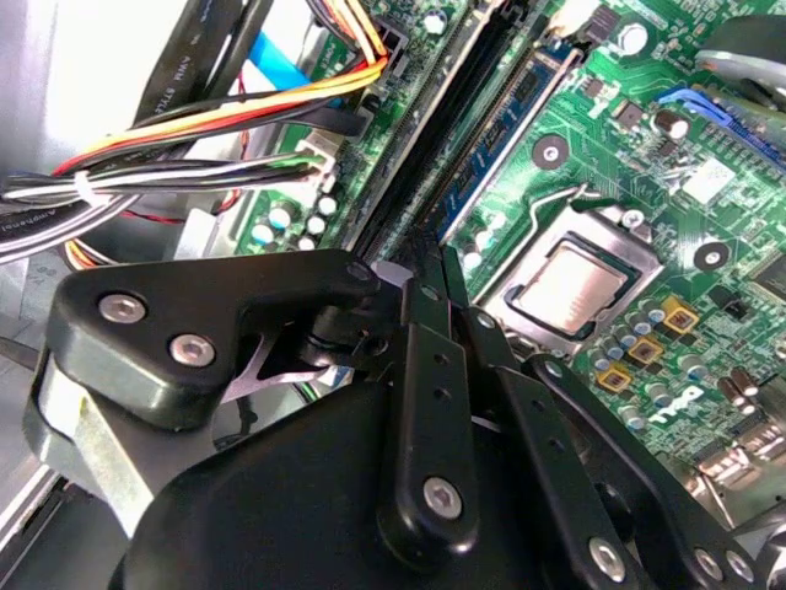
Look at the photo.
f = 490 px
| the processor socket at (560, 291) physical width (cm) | 5.5 |
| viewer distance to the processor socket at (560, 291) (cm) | 18.4 |
